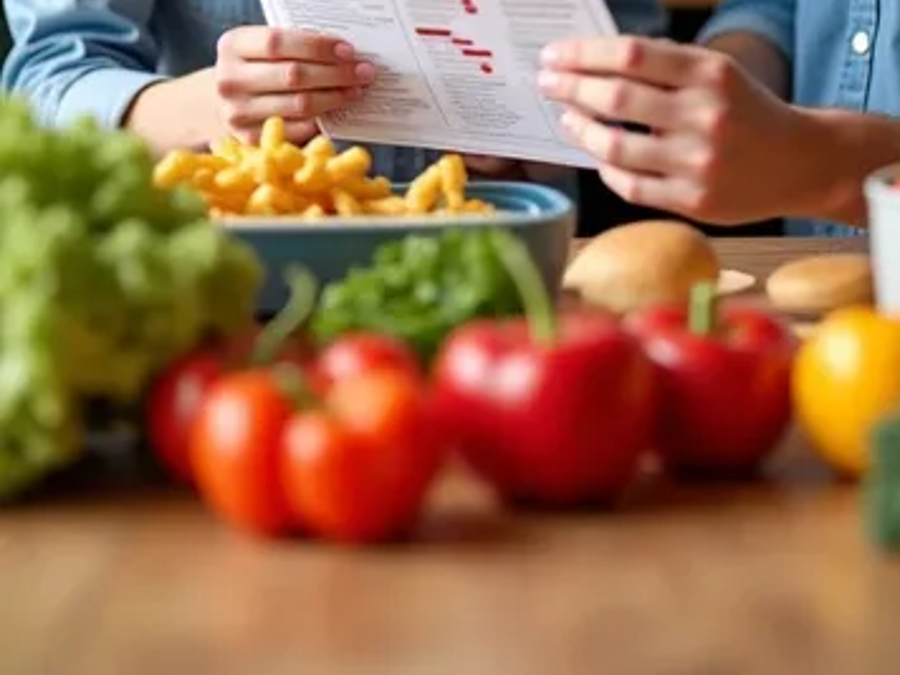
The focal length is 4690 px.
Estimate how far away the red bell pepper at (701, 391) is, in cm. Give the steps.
Edges: (708, 284), (708, 475)
Physical size ≈ 9.4 cm
Apparent size = 475 - 284 = 191 px
Depth = focal length * physical size / apparent size = 4690 * 9.4 / 191 = 230.8 cm
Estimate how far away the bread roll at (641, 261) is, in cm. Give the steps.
Edges: (563, 281), (716, 253)
Physical size ≈ 9.7 cm
Apparent size = sqrt((716 - 563)^2 + (281 - 253)^2) = 156 px
Depth = focal length * physical size / apparent size = 4690 * 9.7 / 156 = 291.6 cm
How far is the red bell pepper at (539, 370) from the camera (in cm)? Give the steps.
Edges: (448, 337), (629, 482)
Physical size ≈ 10.7 cm
Apparent size = sqrt((629 - 448)^2 + (482 - 337)^2) = 232 px
Depth = focal length * physical size / apparent size = 4690 * 10.7 / 232 = 216.3 cm
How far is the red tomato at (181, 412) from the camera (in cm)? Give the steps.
Edges: (211, 350), (172, 475)
Physical size ≈ 6.3 cm
Apparent size = sqrt((211 - 172)^2 + (475 - 350)^2) = 131 px
Depth = focal length * physical size / apparent size = 4690 * 6.3 / 131 = 225.5 cm
